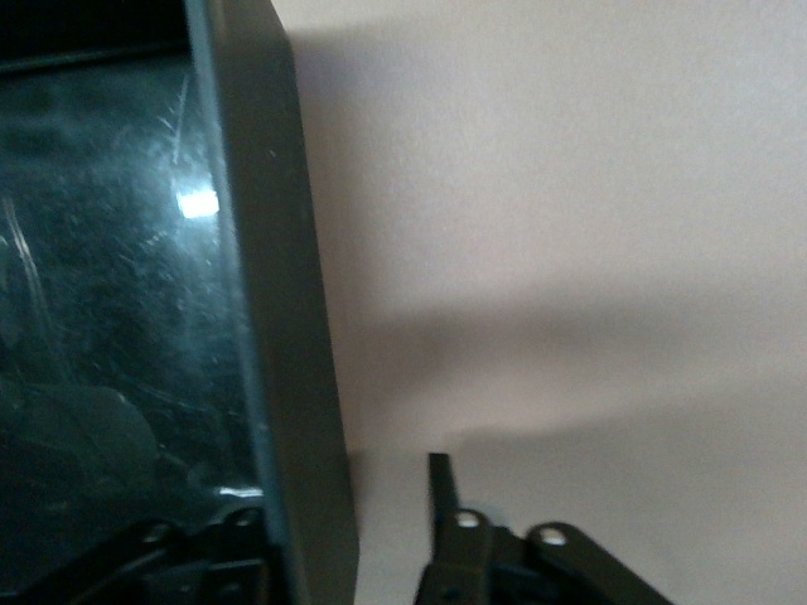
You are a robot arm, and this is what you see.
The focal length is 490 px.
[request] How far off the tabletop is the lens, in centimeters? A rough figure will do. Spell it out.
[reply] nineteen centimetres
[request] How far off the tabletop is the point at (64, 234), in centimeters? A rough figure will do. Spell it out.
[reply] zero centimetres
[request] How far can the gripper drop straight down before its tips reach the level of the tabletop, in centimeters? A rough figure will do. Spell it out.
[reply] three centimetres
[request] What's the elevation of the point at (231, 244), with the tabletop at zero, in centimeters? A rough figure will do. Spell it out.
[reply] ten centimetres
